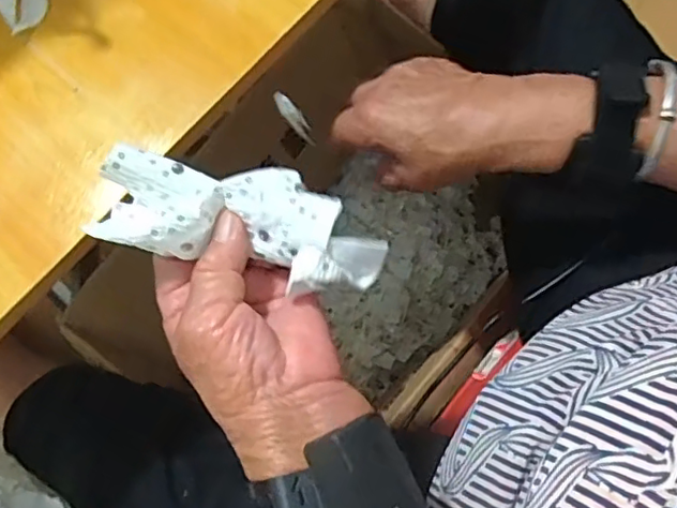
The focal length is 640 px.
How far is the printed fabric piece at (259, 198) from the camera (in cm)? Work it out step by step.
Opposite edges: (100, 172), (388, 252)
Physical span ≈ 13.9 cm
Span in the image = √((388 - 100)² + (252 - 172)²) = 299 px
Depth = focal length · physical span / span in the image = 640 · 13.9 / 299 = 29.8 cm
